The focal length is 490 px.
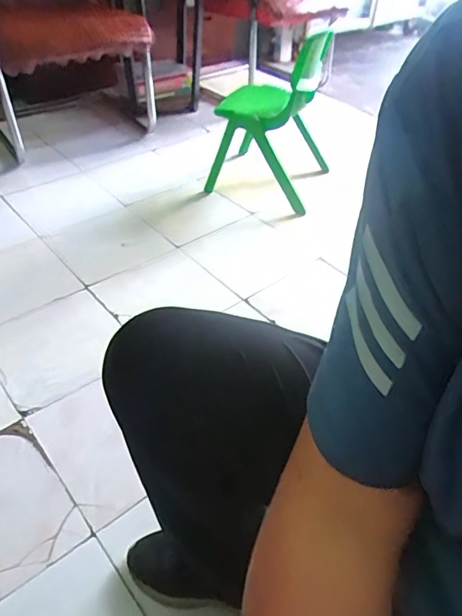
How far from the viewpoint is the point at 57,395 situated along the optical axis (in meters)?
1.04

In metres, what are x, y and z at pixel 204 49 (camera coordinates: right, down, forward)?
(-0.117, -1.116, 2.109)

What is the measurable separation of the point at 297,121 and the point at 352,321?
1.54 metres

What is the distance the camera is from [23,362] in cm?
110.0

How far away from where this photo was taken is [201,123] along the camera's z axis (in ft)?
6.83

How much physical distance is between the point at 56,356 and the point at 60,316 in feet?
0.46

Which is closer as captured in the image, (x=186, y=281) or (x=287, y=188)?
(x=186, y=281)

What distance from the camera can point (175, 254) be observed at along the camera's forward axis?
140.6 centimetres

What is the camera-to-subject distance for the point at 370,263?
0.26 m

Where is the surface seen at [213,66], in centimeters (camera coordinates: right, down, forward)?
(-8.1, -110.6, 223.0)

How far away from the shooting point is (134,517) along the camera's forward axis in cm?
84.2

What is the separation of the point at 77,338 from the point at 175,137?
3.692 ft

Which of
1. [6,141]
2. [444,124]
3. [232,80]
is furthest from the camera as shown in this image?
[232,80]

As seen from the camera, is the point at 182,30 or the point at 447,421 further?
the point at 182,30

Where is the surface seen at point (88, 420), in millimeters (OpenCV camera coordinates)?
(-291, 229, 992)

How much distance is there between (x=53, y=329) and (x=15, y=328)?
0.10 m

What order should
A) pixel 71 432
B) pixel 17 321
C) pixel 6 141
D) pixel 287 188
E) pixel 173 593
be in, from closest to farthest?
pixel 173 593 → pixel 71 432 → pixel 17 321 → pixel 287 188 → pixel 6 141

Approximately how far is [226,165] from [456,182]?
1592mm

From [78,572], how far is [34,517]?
132 mm

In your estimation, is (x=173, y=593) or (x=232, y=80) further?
(x=232, y=80)

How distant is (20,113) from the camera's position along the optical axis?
2127 mm

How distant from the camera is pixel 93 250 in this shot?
4.513 ft

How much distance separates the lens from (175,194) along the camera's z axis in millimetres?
1662
